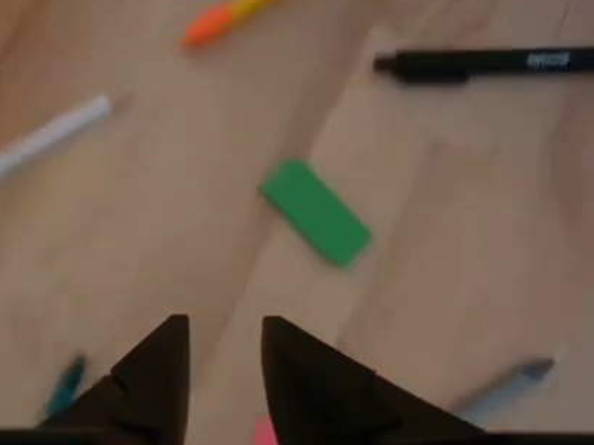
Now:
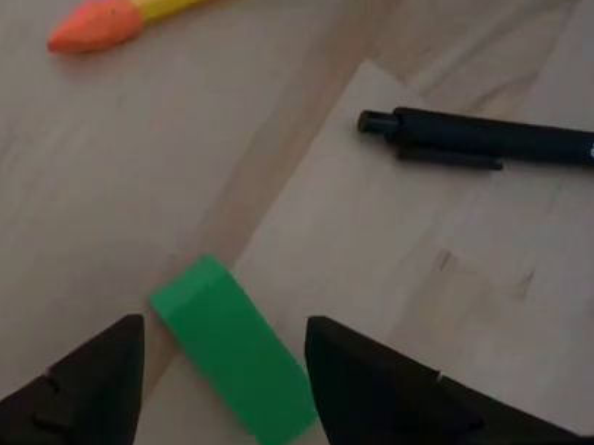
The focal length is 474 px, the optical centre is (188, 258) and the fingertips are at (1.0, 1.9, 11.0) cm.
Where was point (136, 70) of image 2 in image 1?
[233, 51]
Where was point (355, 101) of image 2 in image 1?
[370, 50]
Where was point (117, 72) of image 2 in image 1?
[222, 53]
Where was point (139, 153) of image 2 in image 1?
[239, 104]
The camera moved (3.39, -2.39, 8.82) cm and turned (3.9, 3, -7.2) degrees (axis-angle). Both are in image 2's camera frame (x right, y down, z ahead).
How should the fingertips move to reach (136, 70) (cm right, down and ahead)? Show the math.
Match in image 1: (233, 51)
Lens distortion: small
Corrected for the turn = (233, 51) rotated by (-3.9, -3, 7.2) degrees = (230, 95)
Disparity in x = 230 - 136 = 94 px
Pixels from centre = 230 - 188 = 42 px
Depth = (focal length × move right - pixels from centre × move ahead) / disparity = (474 × 3.39 - 42 × 8.82) / 94 = (1606.86 - 370.44) / 94 = 1236.42 / 94 = 13.2 cm
Right of the camera = (x - centre x) × depth / focal length = (136 - 188) × 13.2 / 474 = -1.4 cm
Down from the camera = (y - centre y) × depth / focal length = (70 - 258) × 13.2 / 474 = -5.2 cm
From the fingertips = (right, down, depth) - fingertips = (-1.4, -5.2, 13.2) - (1.0, 1.9, 11.0) = (-2.4, -7.1, 2.2) cm
Between the fingers? no
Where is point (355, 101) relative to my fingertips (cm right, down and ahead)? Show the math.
Match in image 1: (370, 50)
Lens distortion: small, but the parallax is too slight for a reliable depth
Depth by eye ≈ 14.0 cm
Right of the camera = (x - centre x) × depth / focal length = (355 - 188) × 14.0 / 474 = 4.9 cm
Down from the camera = (y - centre y) × depth / focal length = (101 - 258) × 14.0 / 474 = -4.6 cm
From the fingertips = (right, down, depth) - fingertips = (4.9, -4.6, 14.0) - (1.0, 1.9, 11.0) = (3.9, -6.5, 3.0) cm
Between the fingers? no
